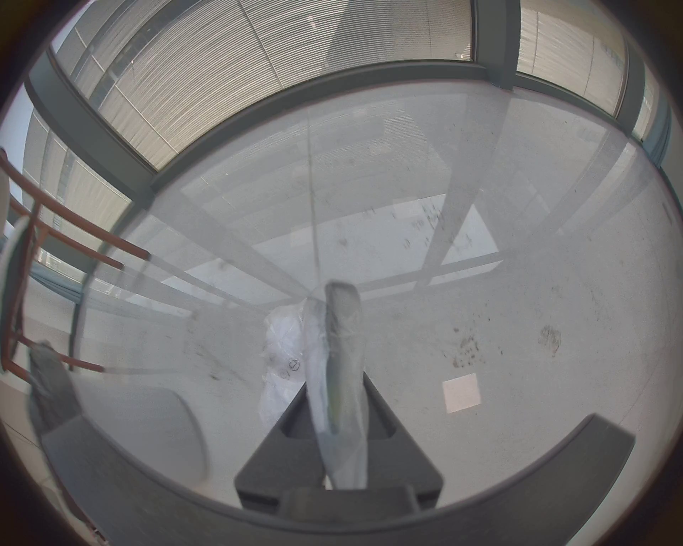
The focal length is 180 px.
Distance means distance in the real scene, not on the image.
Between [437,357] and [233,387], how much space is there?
10.50 inches

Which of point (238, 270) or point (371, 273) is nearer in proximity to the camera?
point (371, 273)

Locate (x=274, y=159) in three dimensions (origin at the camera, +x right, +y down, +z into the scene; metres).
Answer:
(-0.148, -0.257, 0.362)

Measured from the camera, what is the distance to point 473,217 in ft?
0.671

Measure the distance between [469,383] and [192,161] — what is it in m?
0.933

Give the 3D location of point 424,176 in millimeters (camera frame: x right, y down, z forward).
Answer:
(128, -148, 247)

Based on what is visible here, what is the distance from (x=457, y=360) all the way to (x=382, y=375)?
80mm

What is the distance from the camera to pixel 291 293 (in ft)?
0.781

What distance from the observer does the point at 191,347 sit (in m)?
0.255

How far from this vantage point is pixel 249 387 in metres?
0.208

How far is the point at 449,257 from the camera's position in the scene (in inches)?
7.81

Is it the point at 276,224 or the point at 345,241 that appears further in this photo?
the point at 276,224

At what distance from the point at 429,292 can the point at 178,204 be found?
68.9cm

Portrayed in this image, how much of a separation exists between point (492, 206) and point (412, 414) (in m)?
0.278

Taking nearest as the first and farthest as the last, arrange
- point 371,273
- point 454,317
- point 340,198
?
point 454,317, point 371,273, point 340,198

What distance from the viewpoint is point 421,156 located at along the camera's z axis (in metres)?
0.262

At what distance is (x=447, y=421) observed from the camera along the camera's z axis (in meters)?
0.140

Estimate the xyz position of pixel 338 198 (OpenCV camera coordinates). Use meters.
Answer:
(-0.003, -0.115, 0.271)

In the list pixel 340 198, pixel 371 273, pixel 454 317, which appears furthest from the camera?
pixel 340 198

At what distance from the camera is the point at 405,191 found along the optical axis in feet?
0.805

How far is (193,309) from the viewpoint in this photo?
0.280 meters

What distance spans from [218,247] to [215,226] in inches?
2.52

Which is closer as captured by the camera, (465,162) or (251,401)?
(251,401)
